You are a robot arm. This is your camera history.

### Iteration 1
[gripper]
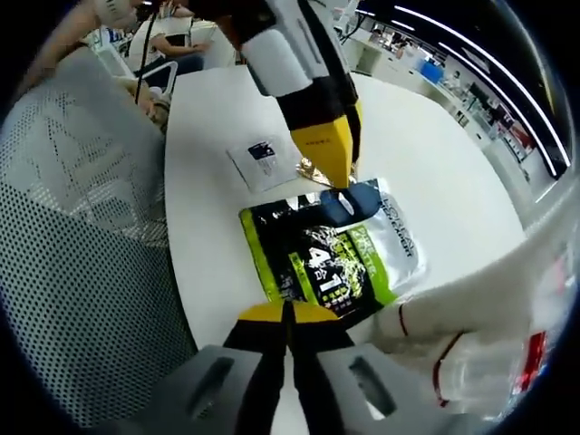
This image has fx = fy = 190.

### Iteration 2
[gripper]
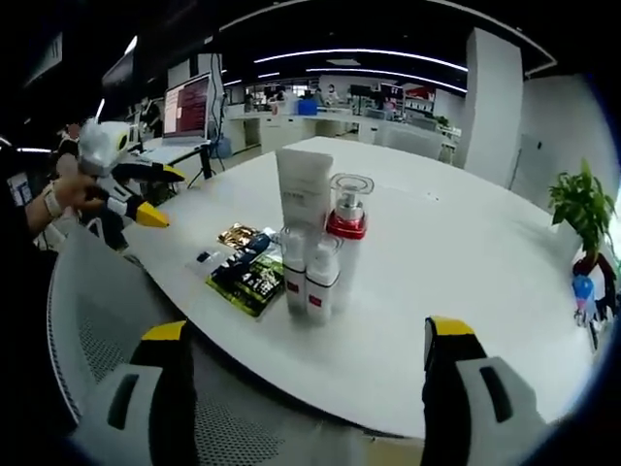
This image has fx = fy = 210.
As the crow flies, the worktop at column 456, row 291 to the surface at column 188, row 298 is 41.6 cm.
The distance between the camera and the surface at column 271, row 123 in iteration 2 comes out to 278.4 cm.
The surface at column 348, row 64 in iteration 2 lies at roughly 403.4 cm from the camera.
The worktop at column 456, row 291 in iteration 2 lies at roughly 25.7 cm from the camera.
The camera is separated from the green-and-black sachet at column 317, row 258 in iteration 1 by 13.6 cm.
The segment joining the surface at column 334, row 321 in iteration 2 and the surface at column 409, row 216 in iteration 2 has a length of 31.8 cm.
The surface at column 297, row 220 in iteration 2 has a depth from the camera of 20.6 cm.
